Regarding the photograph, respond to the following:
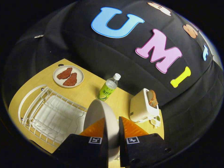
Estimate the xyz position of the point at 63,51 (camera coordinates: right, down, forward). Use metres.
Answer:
(-0.436, -0.341, 0.529)

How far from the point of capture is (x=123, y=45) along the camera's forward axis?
1.524 ft

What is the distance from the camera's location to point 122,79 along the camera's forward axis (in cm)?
65.8

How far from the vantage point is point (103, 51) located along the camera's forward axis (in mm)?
512

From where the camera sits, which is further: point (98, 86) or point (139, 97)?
point (98, 86)

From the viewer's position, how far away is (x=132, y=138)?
62 mm

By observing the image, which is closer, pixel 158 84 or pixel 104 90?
pixel 104 90

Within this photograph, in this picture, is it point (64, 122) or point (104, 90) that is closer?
point (64, 122)

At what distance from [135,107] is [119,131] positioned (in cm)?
38.1

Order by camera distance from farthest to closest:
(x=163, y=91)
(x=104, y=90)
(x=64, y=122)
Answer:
(x=163, y=91), (x=104, y=90), (x=64, y=122)

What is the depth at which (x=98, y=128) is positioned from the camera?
0.296 ft

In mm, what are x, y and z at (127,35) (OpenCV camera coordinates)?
(97, -378, 411)

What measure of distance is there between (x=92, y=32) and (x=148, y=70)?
1.798 feet

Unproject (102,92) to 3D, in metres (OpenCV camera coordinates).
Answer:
(-0.045, 0.051, 0.376)

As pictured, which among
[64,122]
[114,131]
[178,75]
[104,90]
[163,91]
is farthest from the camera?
[163,91]

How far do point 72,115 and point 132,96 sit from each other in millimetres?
470

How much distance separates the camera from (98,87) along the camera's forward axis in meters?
0.501

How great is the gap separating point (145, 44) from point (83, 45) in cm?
45.5

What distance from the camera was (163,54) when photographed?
454 mm

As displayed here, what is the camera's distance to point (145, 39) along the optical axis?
0.405 meters

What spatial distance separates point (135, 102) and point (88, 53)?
1.760ft

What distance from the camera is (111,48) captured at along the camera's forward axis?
487 mm

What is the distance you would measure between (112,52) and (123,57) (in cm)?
9.3
